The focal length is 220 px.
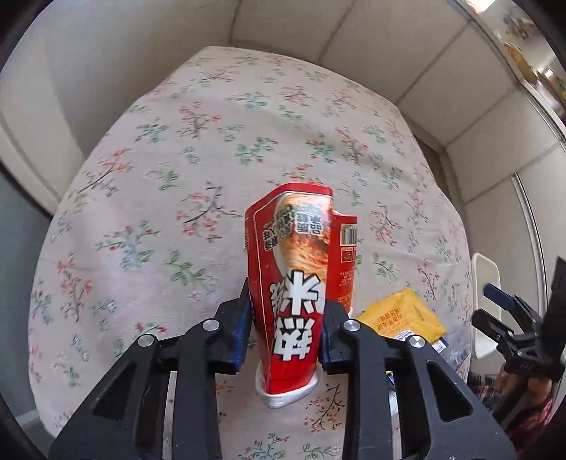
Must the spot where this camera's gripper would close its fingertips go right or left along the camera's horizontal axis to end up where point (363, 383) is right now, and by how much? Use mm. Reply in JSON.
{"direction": "right", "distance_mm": 24}

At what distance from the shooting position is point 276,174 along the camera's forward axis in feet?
0.72

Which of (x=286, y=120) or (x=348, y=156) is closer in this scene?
(x=286, y=120)

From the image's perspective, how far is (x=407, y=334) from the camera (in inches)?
6.78

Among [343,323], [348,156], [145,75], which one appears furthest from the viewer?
[145,75]

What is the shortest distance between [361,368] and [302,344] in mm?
24

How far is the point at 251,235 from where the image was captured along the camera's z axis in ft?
0.34

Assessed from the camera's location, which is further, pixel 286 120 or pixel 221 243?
pixel 286 120

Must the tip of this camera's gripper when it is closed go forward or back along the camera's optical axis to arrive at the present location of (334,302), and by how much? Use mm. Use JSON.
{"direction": "back", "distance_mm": 32}

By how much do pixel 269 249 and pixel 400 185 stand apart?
0.924ft

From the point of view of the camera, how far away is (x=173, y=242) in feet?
0.54

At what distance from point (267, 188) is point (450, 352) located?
1.151 ft

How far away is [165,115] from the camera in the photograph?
0.660ft

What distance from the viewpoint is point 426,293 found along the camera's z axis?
0.771 feet

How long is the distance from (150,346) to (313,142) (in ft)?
0.85

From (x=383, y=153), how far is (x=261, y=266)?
0.956 ft

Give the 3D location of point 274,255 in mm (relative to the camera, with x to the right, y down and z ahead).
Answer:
(-3, 9, 84)

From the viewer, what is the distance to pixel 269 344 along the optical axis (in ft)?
0.26

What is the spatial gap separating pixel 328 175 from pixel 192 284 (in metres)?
0.18

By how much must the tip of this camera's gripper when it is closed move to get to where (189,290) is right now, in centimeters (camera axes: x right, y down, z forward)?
(-7.3, 1.1, 2.5)

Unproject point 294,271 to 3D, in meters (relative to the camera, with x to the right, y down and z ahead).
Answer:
(0.004, 0.014, 0.075)

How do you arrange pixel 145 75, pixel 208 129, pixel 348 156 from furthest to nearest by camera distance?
pixel 145 75 > pixel 348 156 > pixel 208 129

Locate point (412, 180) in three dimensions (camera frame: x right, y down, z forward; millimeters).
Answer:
(211, -83, 303)

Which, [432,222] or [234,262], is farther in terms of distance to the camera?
[432,222]

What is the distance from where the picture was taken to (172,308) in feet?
0.48

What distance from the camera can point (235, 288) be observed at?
16.8cm

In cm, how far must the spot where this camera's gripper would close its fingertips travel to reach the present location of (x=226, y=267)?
6.1
